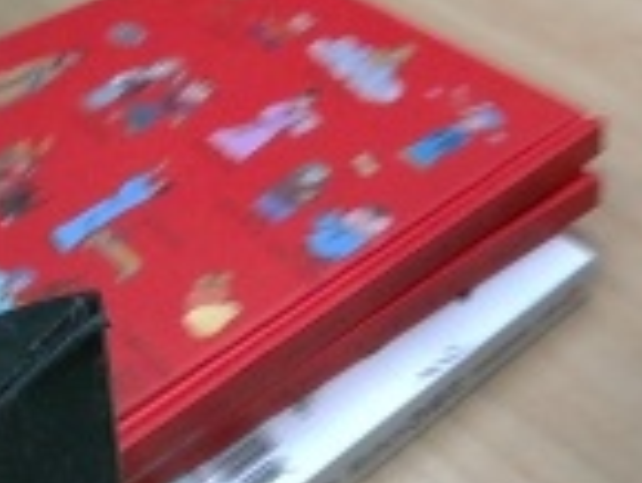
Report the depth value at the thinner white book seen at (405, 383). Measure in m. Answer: Approximately 0.23 m
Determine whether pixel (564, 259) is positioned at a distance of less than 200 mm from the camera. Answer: No
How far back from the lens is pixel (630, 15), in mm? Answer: Approximately 377 mm
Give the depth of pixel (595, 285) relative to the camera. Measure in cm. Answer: Approximately 27 cm
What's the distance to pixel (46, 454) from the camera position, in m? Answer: Approximately 0.08 m
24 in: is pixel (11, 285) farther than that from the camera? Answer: No
